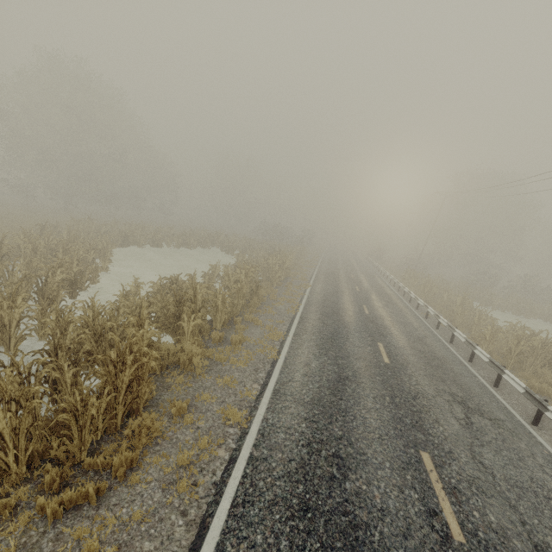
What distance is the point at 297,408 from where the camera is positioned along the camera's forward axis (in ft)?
22.1

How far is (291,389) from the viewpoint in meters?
7.47

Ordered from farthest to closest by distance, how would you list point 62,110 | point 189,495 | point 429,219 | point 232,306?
point 429,219 > point 62,110 > point 232,306 > point 189,495

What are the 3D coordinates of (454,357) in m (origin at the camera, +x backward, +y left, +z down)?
(-11.88, -7.70, 3.51)

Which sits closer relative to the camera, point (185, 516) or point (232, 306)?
point (185, 516)

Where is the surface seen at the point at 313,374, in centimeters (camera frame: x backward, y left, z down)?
(-834, -113, 299)

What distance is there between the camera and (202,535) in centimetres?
389

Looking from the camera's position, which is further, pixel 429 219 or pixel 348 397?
pixel 429 219

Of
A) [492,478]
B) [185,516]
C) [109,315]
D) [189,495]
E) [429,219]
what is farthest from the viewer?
[429,219]

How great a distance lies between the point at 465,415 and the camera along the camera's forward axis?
7660mm

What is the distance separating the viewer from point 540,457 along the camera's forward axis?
662cm

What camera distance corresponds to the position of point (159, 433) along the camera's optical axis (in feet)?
18.0

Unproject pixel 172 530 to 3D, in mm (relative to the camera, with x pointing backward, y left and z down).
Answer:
(-3957, 1490, 3654)

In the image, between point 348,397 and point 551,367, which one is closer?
point 348,397

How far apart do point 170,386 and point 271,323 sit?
5.88 metres

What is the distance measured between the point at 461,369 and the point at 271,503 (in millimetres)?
9635

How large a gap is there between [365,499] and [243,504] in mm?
2057
